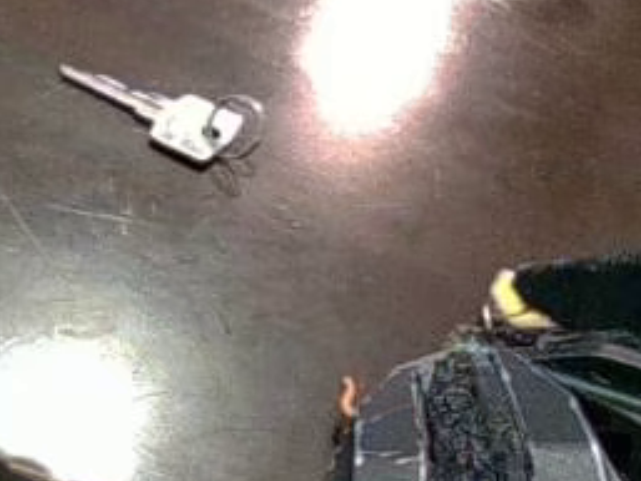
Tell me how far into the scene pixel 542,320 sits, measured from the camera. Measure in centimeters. 23.0 cm
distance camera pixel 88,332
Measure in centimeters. 23.2 cm
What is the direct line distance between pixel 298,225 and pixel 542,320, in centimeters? 7.6 cm
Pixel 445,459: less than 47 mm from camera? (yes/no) No
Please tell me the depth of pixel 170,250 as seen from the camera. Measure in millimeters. 256 mm
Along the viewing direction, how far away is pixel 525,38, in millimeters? 374 mm
